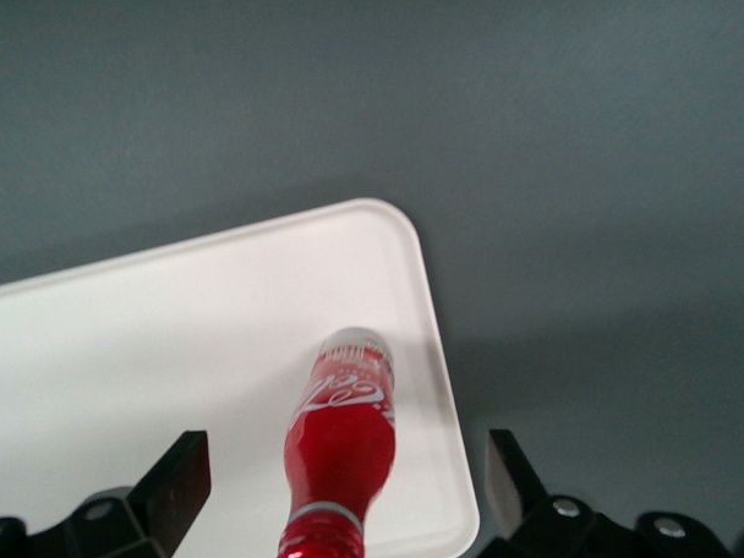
Where is the coke bottle left-right relative to the gripper fingers, and how far in cm?

Left: 0.3 centimetres.

is the tray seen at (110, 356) more right than the gripper fingers
a) Yes
b) No

b

I want to know how far the coke bottle is from the camera.
a) 18.1 centimetres
b) 35.9 centimetres
c) 9.1 centimetres
d) 4.6 centimetres

a

How much further along its pointing direction must the tool tip go to reach the level of the tray?
a) 16.5 centimetres
b) 28.2 centimetres

a

